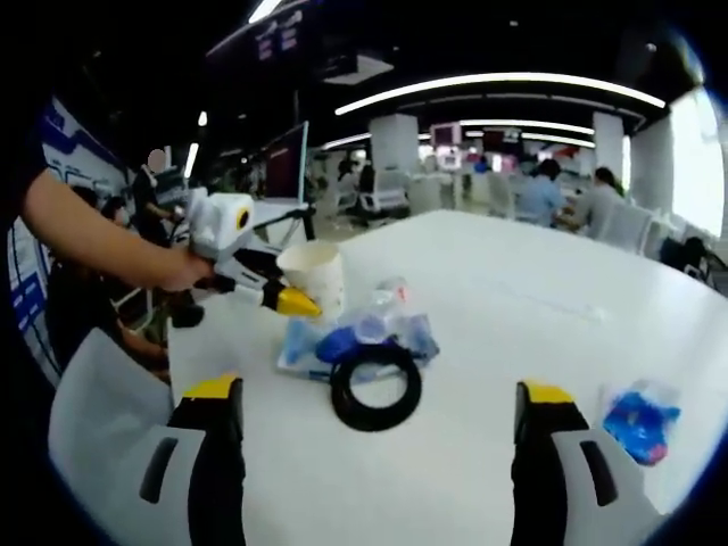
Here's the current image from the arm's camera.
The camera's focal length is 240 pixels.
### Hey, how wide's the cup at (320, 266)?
5.3 cm

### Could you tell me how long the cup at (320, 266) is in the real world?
9.2 cm

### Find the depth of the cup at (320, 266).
24.0 cm

